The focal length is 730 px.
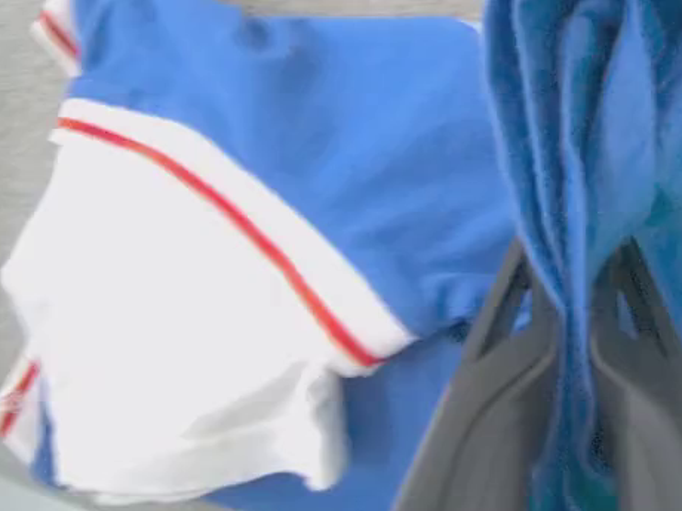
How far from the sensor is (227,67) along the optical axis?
0.244m

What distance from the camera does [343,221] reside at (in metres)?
0.216

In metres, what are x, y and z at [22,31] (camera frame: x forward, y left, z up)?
(0.324, 0.117, 0.087)

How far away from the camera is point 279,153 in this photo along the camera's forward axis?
0.230 metres

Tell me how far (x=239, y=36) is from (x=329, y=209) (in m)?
0.069

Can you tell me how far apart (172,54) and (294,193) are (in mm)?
73

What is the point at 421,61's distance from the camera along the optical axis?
21.5 cm

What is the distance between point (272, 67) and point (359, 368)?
9.6cm

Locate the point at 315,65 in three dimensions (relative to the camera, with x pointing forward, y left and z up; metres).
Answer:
(0.236, 0.008, 0.058)

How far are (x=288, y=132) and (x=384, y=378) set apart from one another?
3.08 inches

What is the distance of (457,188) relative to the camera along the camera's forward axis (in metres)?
0.202

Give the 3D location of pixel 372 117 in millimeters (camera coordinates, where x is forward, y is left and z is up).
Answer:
(219, -9, 40)

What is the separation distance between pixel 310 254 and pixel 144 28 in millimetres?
110

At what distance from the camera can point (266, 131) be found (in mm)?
233

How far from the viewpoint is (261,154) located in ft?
0.763

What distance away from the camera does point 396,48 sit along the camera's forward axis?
8.72 inches

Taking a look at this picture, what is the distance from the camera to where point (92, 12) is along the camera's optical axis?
0.942 feet
